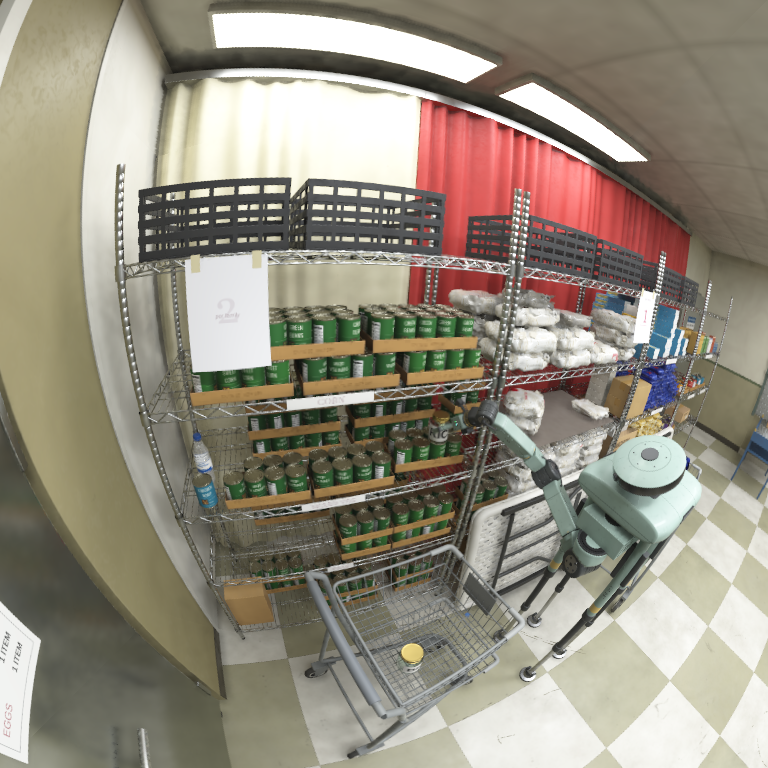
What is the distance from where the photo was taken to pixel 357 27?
0.756 metres

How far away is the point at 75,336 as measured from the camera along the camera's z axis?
61.0 centimetres

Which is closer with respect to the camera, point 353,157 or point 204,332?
point 204,332

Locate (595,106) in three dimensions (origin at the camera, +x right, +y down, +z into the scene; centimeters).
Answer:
(113.8, -149.3, 110.6)

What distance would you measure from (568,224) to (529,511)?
1.922 metres

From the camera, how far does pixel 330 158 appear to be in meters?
1.307

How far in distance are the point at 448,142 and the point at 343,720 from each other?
302.6 centimetres

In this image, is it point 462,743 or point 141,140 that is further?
point 462,743

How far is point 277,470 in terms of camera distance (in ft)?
3.701

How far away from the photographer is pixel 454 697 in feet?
3.802

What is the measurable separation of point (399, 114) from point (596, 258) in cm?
119.3

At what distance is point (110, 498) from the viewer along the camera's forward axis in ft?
2.344

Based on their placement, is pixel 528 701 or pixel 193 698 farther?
pixel 528 701

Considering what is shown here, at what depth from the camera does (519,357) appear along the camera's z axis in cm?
125.2

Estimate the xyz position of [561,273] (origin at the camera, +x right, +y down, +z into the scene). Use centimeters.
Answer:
(71.5, -44.5, 117.5)

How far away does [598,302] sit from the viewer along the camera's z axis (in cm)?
206.2

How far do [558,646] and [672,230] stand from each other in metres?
3.978

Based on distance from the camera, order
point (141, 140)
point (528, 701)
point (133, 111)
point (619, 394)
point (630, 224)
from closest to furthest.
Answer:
point (133, 111)
point (141, 140)
point (528, 701)
point (619, 394)
point (630, 224)

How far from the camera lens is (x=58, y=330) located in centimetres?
52.5

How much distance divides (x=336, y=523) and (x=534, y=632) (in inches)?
55.85

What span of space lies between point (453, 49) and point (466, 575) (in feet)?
8.271

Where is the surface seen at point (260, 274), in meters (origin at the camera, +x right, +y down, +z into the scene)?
(-0.313, -0.277, 0.782)

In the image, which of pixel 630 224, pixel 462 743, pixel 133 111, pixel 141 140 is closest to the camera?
pixel 133 111
